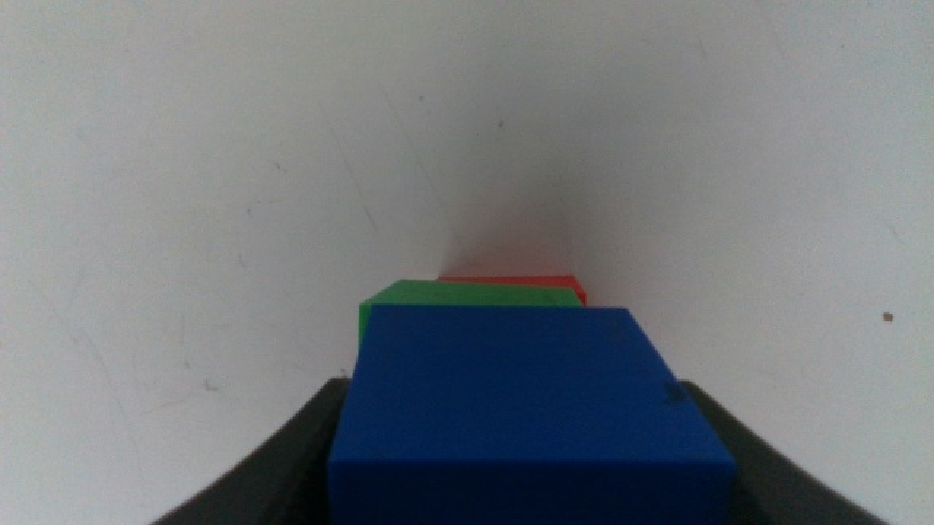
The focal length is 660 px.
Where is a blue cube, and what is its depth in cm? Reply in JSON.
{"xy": [526, 416], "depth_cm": 10.3}
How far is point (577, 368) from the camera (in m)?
0.12
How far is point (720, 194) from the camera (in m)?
0.23
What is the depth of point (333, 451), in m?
0.09
